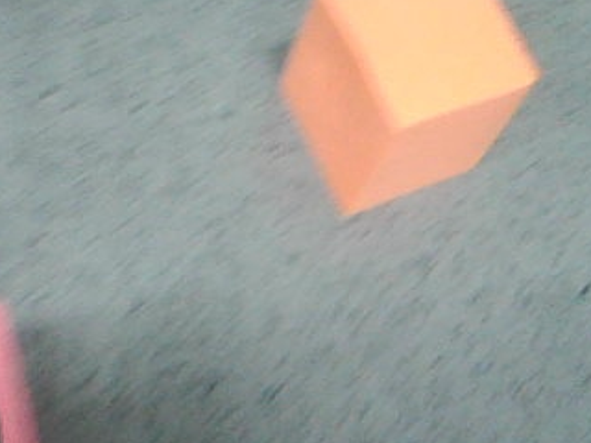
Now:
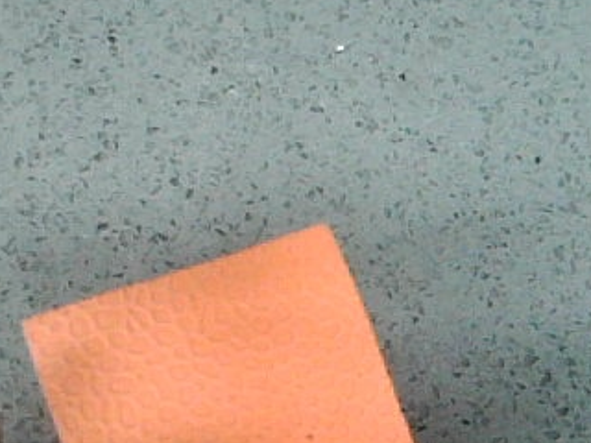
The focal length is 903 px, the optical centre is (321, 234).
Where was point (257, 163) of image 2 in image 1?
out of view
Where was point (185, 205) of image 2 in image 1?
out of view
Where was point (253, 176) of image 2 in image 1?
out of view
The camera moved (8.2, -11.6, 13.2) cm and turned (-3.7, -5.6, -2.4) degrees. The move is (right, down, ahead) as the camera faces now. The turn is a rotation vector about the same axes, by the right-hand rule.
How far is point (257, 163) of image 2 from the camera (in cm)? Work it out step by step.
Same point in image 1: out of view, so can't triangulate
Depth: about 24.7 cm
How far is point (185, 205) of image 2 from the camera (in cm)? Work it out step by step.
Same point in image 1: out of view, so can't triangulate
Depth: about 24.0 cm
